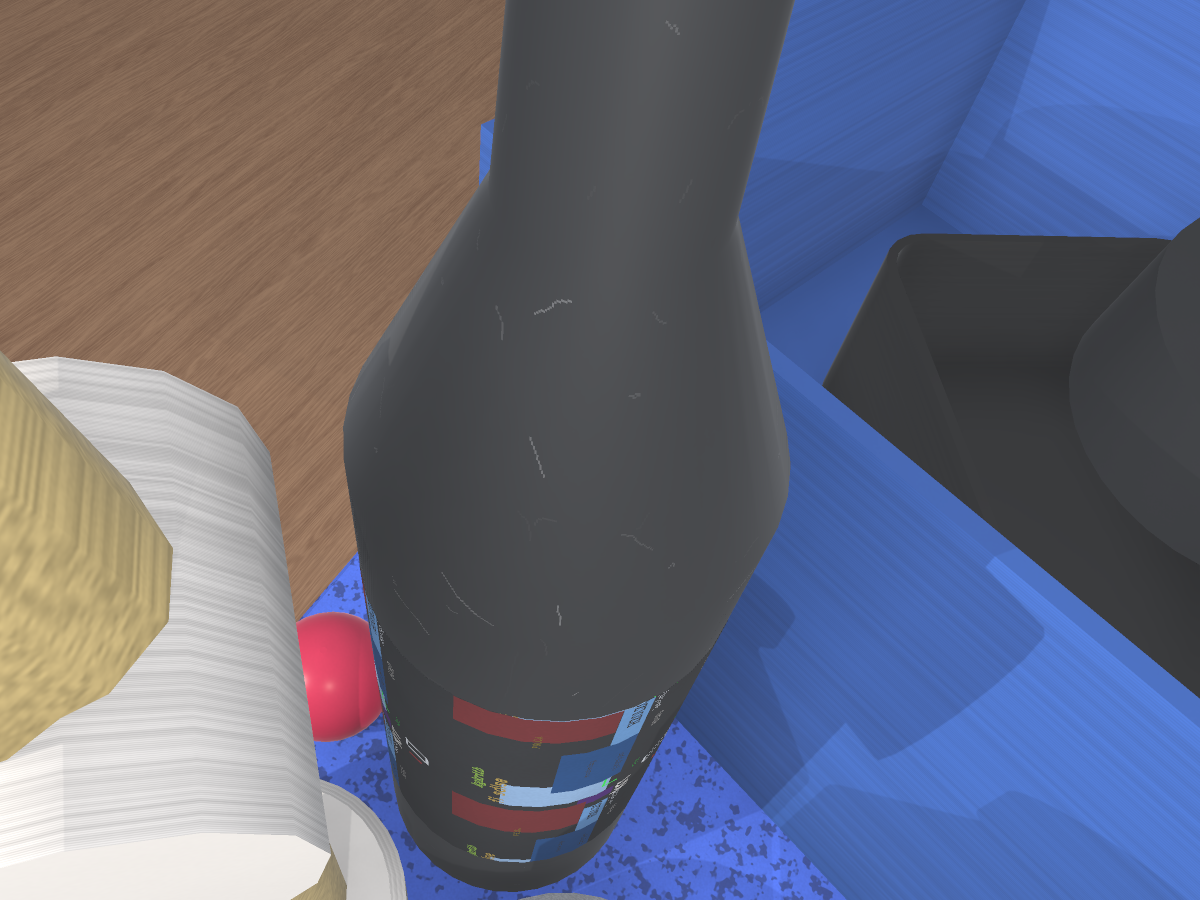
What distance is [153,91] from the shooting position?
1469mm

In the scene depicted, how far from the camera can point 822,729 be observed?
0.859 feet

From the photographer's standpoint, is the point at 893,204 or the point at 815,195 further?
the point at 893,204

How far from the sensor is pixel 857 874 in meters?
0.29

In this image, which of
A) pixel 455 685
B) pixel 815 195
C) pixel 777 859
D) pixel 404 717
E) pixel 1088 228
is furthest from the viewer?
pixel 1088 228

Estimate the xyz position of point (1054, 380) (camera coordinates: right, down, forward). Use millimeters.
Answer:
(206, -32, 440)

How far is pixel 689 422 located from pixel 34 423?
7.5 centimetres

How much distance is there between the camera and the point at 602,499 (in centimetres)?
13.1

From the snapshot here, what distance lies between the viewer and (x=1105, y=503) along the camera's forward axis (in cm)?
40.3

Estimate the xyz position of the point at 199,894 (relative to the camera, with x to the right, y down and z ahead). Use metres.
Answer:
(-0.046, 0.052, 0.113)

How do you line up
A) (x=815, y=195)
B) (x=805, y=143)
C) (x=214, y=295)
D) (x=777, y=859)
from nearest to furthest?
(x=777, y=859) → (x=805, y=143) → (x=815, y=195) → (x=214, y=295)

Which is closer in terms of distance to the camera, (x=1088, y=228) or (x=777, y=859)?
(x=777, y=859)

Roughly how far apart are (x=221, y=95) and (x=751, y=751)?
4.856 feet

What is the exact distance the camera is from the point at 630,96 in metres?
0.10

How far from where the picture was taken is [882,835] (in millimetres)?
267

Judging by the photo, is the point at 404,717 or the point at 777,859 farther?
the point at 777,859

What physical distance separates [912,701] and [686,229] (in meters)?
0.15

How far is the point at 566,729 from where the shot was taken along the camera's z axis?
0.18 metres

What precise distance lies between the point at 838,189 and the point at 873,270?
0.07 metres

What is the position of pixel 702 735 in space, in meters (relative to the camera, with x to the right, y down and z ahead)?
(0.034, 0.095, 0.323)

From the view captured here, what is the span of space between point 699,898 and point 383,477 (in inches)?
8.47

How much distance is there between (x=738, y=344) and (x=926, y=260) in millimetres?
276

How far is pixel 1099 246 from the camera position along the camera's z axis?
38.2 centimetres
